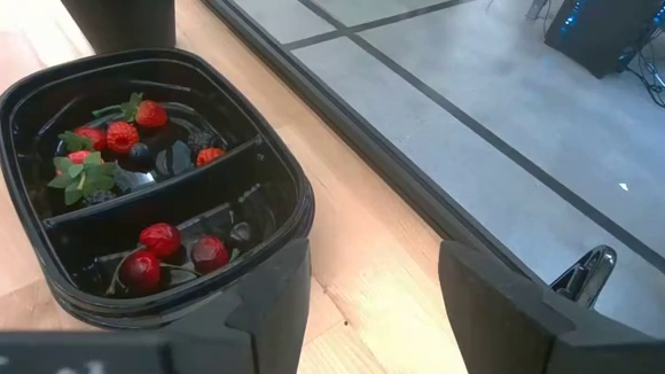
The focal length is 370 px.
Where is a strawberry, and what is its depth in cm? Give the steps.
Position in the image: (124, 138)
Edges: (109, 149), (131, 125)
Size in the image = √((131 − 109)² + (149 − 125)²) = 33 px
Real size ≈ 2.5 cm
Depth = focal length × real size / size in the image = 370 × 2.5 / 33 = 28.0 cm
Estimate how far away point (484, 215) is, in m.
1.459
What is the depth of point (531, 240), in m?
1.407
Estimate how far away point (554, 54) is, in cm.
235.7
